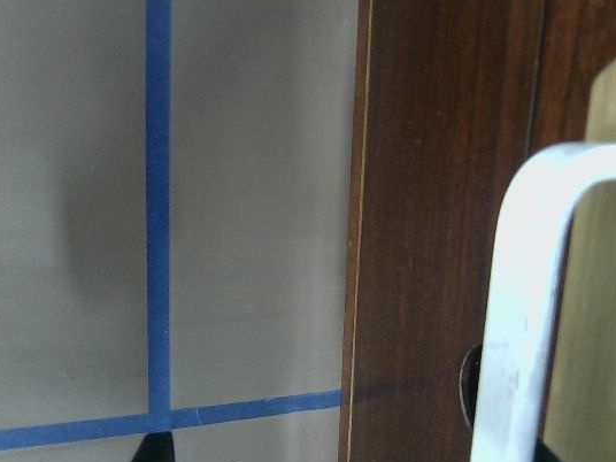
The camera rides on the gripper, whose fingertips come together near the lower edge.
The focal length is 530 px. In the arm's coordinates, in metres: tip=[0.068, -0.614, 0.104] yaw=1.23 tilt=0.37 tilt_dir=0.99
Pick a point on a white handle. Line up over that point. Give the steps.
White handle: pixel (545, 191)
Spot straight below the gripper: (241, 328)
Gap right in the picture ≈ 0.026 m
Gap up in the picture ≈ 0.077 m
Picture right, in the arm's axes = (cos(yaw), sin(yaw)) = (cos(1.23), sin(1.23)) = (0.334, 0.942)
Picture up, in the arm's axes = (-sin(yaw), cos(yaw)) = (-0.942, 0.334)
Move = gap right · picture right + gap up · picture up = 0.026 · (0.334, 0.942) + 0.077 · (-0.942, 0.334) = (-0.064, 0.050) m
Goal = tip + move = (0.068, -0.614) + (-0.064, 0.050) = (0.004, -0.564) m
Distance to move = √((-0.064)² + 0.050²) = 0.081 m
Lined up before moving (within 0.02 m)? 0.081 ≥ 0.02, so no
